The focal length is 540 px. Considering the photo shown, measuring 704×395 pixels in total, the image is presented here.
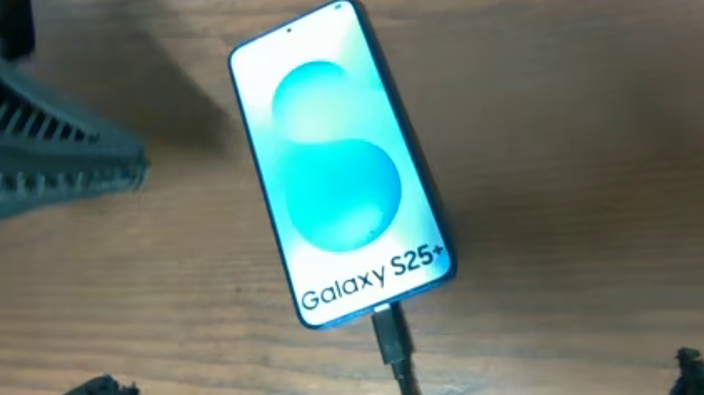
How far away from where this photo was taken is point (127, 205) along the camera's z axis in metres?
0.294

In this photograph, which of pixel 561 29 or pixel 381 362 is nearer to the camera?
pixel 381 362

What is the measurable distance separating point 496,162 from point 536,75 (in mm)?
47

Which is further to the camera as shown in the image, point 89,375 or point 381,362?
point 89,375

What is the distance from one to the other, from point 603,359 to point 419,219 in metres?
0.095

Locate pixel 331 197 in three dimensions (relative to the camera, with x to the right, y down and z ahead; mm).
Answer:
(-9, 0, 253)

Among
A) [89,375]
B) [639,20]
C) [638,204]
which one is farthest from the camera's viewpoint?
[89,375]

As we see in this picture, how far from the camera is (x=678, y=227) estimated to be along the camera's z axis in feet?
0.702

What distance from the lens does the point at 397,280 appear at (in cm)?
23.2

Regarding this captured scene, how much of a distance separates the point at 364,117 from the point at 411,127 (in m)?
0.023

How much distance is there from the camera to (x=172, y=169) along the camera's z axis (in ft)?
0.961

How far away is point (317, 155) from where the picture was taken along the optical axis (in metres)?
0.262

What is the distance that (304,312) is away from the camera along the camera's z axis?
241mm

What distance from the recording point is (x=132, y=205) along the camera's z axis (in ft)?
0.961

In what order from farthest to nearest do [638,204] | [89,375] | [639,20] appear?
[89,375] → [639,20] → [638,204]

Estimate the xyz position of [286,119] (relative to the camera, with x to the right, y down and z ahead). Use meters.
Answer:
(-0.032, -0.038, 0.273)

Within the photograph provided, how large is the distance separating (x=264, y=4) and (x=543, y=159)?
0.176 metres

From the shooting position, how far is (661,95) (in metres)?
0.233

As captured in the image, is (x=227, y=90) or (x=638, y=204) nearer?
(x=638, y=204)

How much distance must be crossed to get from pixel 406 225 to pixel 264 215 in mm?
74

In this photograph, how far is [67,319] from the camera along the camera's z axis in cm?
28.4

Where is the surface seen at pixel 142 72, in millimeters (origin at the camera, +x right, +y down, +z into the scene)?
(-118, -71, 319)

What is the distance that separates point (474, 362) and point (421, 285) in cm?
3.9
